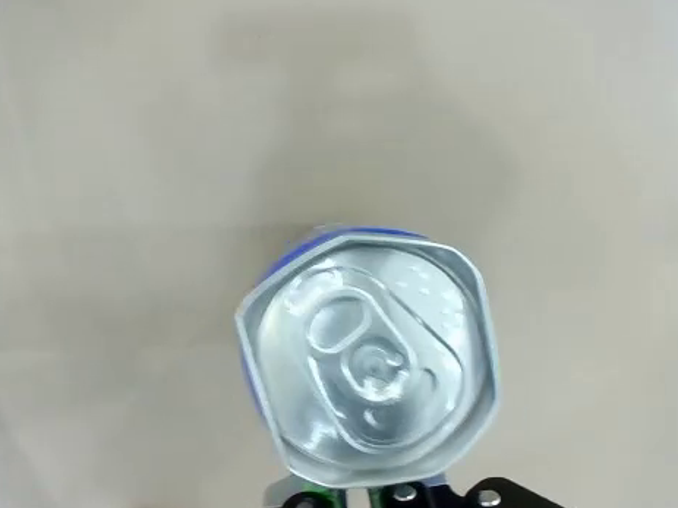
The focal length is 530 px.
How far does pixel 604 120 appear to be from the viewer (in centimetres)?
22.6

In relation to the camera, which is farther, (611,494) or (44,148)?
(611,494)

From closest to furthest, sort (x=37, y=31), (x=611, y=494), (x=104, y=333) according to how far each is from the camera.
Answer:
(x=37, y=31), (x=104, y=333), (x=611, y=494)

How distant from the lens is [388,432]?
0.114 meters

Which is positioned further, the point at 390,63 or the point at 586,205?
the point at 586,205

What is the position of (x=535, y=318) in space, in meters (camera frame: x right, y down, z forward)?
(0.097, 0.031, 0.249)

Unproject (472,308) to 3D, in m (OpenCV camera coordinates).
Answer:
(0.032, 0.013, 0.124)

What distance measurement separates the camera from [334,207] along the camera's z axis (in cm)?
22.3

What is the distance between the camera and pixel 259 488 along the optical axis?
0.843 ft

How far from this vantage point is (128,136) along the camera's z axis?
8.07 inches

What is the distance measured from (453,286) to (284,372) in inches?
1.75

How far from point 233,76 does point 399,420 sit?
5.98 inches

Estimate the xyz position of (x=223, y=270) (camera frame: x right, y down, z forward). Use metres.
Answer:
(-0.050, 0.007, 0.225)

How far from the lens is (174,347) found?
23.2 centimetres

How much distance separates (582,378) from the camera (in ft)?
0.861

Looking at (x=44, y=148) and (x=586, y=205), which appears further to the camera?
(x=586, y=205)

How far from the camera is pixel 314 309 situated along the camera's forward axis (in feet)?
0.401

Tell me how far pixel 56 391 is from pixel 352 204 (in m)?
0.170

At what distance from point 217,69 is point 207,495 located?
0.211m

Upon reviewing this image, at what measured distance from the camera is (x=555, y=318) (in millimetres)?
250

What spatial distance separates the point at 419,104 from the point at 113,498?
25.3cm

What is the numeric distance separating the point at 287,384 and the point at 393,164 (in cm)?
12.8

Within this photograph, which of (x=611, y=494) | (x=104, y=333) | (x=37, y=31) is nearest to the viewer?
(x=37, y=31)
